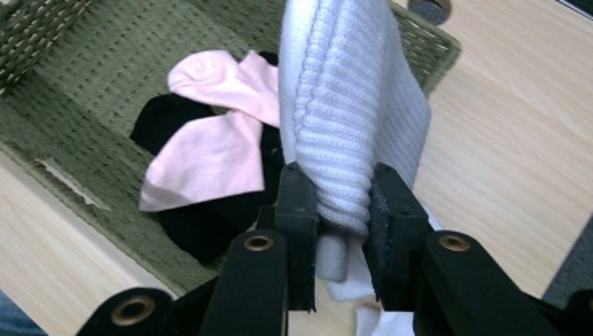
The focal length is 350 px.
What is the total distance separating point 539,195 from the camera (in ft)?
1.111

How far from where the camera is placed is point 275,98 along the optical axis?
0.355 meters

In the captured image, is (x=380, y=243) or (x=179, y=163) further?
(x=179, y=163)

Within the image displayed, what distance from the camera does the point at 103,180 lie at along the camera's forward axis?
362 mm

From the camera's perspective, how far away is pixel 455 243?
0.236ft

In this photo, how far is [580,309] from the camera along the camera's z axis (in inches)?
2.20

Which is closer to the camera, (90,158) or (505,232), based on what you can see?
(505,232)

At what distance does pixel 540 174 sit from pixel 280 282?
14.79 inches

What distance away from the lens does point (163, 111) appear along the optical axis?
369 mm

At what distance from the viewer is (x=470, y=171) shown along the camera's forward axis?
1.142 ft

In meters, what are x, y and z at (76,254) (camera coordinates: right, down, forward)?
(-0.227, 0.090, 0.364)

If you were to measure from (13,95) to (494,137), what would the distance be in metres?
0.524

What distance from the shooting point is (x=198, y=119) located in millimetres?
334

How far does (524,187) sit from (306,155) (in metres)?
0.333

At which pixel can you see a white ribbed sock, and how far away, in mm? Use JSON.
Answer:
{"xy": [351, 119], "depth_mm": 98}

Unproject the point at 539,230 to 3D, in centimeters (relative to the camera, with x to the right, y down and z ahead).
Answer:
(23.7, 6.1, 33.2)

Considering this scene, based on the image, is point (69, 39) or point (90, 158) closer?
point (90, 158)

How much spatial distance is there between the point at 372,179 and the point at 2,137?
304 millimetres
